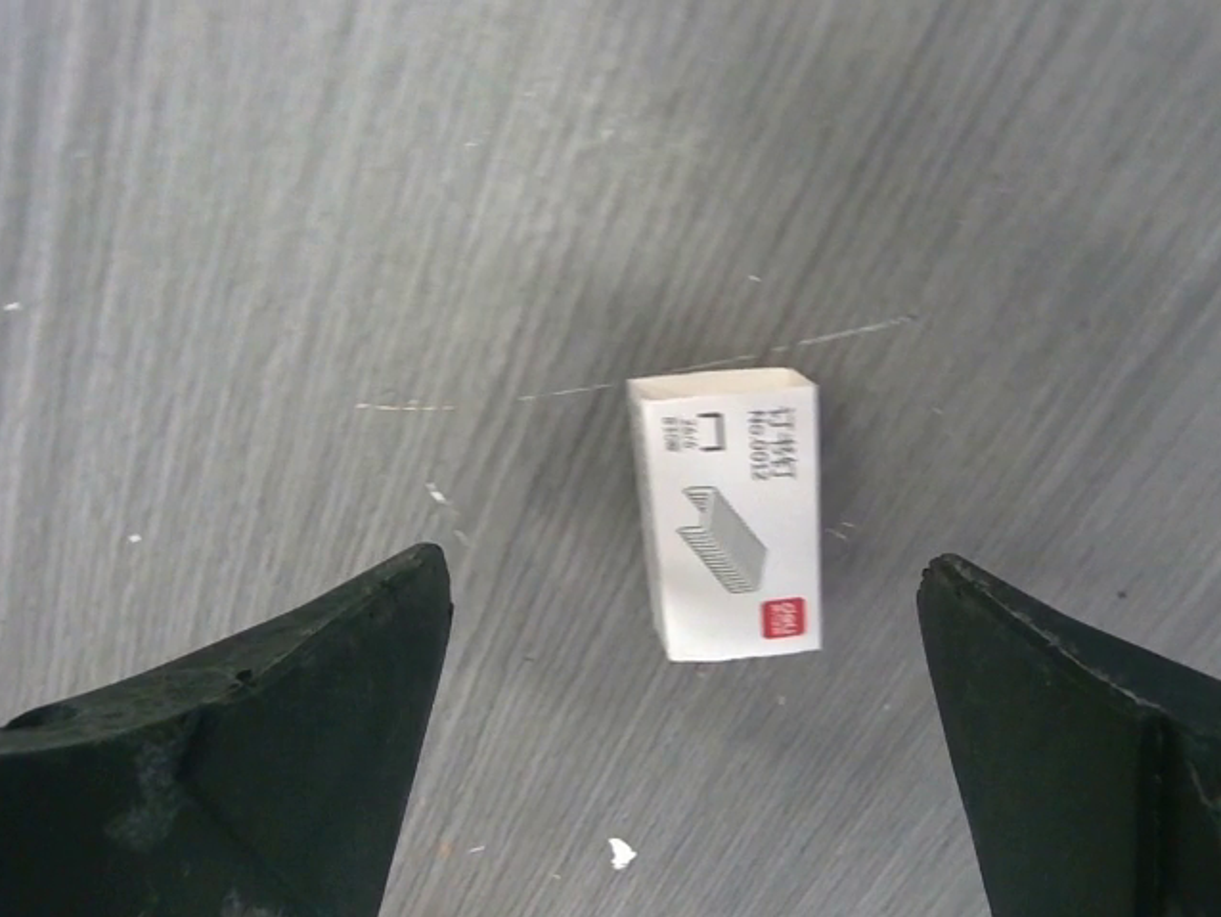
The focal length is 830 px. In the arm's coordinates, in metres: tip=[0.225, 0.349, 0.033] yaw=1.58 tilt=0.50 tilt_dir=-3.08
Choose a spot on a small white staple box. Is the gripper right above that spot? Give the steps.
Small white staple box: at (726, 515)
Where the gripper would land: (682, 556)
Error right in the picture ≈ 0.008 m
Error up in the picture ≈ 0.008 m
Picture right, in the arm's axes = (cos(yaw), sin(yaw)) = (cos(1.58), sin(1.58)) = (-0.009, 1.000)
Picture up, in the arm's axes = (-sin(yaw), cos(yaw)) = (-1.000, -0.009)
Move = error right × picture right + error up × picture up = 0.008 × (-0.009, 1.000) + 0.008 × (-1.000, -0.009) = (-0.008, 0.008) m
New position = tip + move = (0.225, 0.349) + (-0.008, 0.008) = (0.217, 0.357) m
Distance to move = √((-0.008)² + 0.008²) = 0.011 m
Lined up (within 0.02 m)? 0.011 < 0.02, so yes
